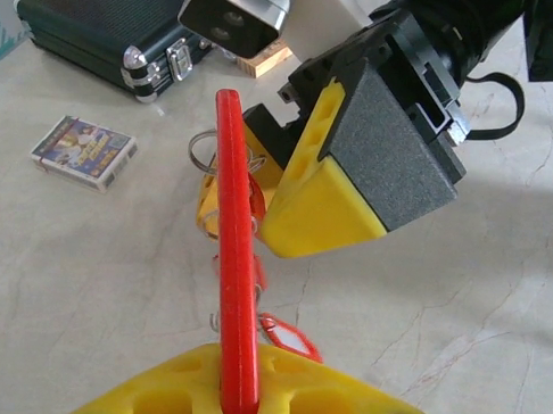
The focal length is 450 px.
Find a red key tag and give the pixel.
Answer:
[260,272]

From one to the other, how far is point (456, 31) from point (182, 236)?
245 mm

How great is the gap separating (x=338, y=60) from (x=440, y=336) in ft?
0.71

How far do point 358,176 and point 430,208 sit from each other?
0.03 m

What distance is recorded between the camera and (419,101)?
0.17 m

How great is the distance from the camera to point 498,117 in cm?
42.6

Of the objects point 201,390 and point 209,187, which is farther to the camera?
point 209,187

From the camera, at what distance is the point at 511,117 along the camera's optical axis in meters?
0.42

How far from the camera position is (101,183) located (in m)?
0.38

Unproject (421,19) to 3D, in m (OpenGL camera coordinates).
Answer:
(0.066, 0.086, -0.210)

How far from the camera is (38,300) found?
33.5cm

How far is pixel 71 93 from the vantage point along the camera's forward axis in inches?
18.63

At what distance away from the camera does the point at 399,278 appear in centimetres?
33.8

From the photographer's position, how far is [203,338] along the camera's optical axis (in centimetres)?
31.6

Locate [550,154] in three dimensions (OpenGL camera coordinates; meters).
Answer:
(0.232, 0.045, -0.398)

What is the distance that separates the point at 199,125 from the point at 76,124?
4.72 inches

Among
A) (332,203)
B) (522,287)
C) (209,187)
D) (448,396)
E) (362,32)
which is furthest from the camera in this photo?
(522,287)

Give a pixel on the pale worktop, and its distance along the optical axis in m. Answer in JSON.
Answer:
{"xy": [3, 295], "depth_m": 0.339}

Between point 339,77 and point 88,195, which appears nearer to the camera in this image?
point 339,77
